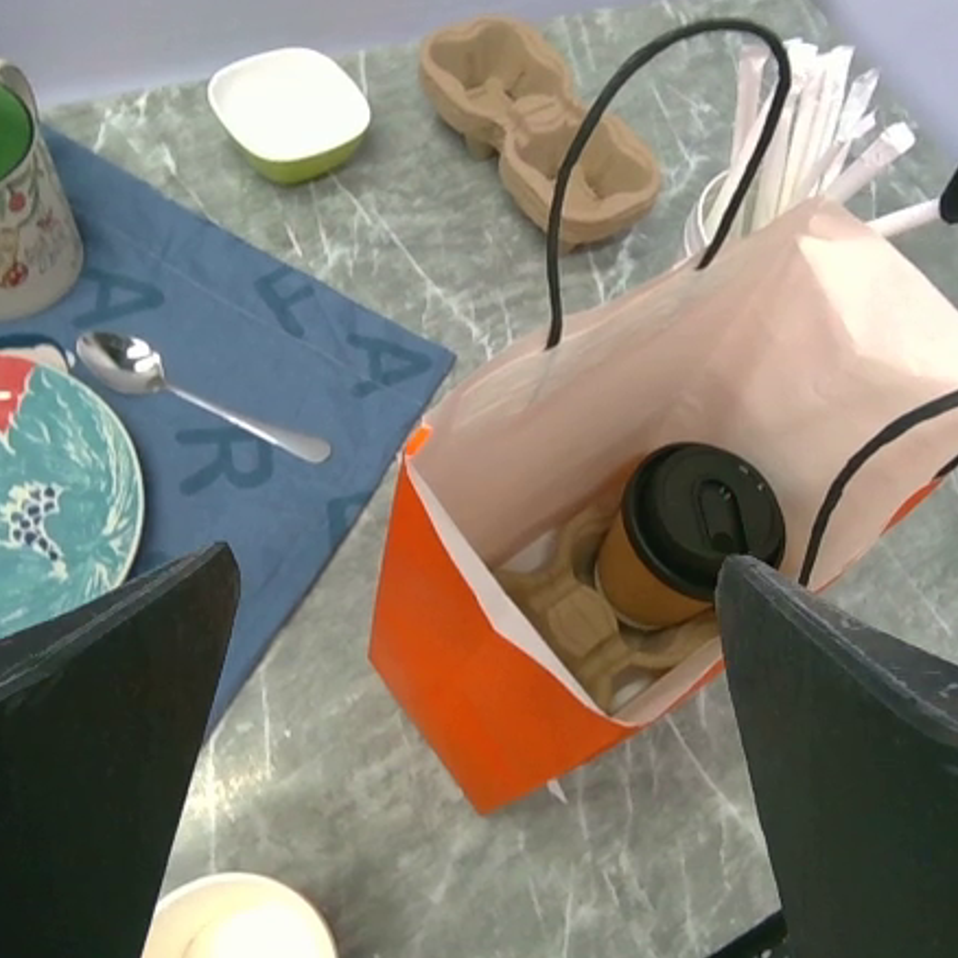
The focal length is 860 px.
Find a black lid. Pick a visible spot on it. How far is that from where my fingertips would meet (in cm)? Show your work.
Where the fingertips would meet: pixel (474, 571), depth ~ 14.9 cm
Black lid: pixel (698, 506), depth ~ 43.0 cm
Forward = object depth - fingertip depth = 43.0 - 14.9 = 28.1 cm
Right of the fingertips ~ 10.1 cm
Down from the fingertips ~ 0.1 cm
Distance = sqrt(forward**2 + right**2 + down**2) = sqrt(28.1**2 + 10.1**2 + 0.1**2) = 29.9 cm
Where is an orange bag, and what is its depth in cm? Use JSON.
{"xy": [801, 353], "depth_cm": 39.5}
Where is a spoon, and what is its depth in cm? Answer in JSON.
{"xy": [125, 364], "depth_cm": 53.3}
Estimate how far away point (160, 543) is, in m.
0.501
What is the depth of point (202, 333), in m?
0.568
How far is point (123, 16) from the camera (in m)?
0.608
